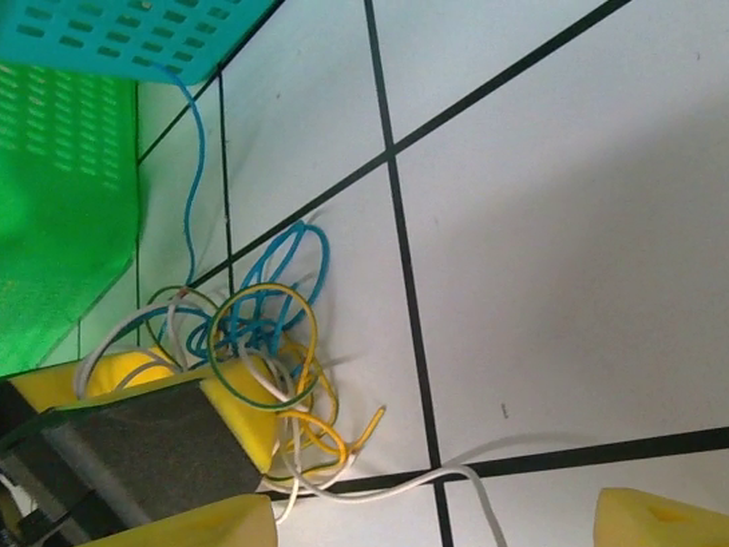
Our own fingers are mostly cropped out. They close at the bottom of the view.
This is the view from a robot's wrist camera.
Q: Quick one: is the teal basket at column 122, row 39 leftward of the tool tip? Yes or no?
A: Yes
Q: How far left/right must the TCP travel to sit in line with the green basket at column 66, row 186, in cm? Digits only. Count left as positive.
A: 17.9
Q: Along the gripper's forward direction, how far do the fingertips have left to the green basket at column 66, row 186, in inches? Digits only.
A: 7.7
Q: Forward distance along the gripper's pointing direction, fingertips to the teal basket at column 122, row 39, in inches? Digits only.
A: 7.0
